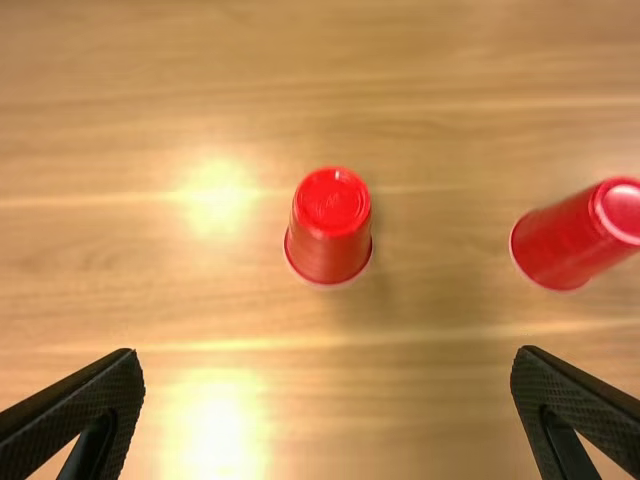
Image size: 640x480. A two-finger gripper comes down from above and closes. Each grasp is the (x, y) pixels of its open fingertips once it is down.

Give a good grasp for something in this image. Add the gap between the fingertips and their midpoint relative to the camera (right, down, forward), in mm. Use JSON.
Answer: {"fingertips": [[280, 219], [378, 232]], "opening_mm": 85, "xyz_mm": [5, -10, 338]}

